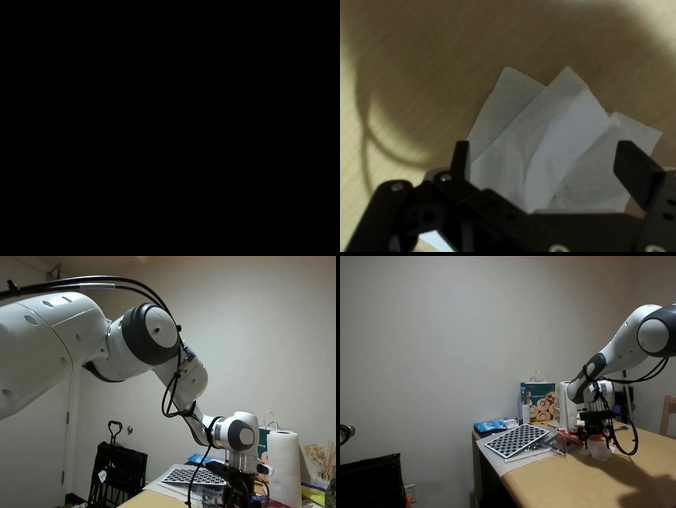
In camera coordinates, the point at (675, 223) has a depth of 8.5 centimeters.
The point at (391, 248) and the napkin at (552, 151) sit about 13.6 centimeters from each other.
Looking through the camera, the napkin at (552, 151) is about 19.6 centimeters away.
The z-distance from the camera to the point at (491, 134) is 20.1 centimeters.
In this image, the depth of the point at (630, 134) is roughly 19.3 centimeters.
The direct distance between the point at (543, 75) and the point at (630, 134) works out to 7.2 centimeters.
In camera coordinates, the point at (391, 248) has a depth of 7.8 centimeters.
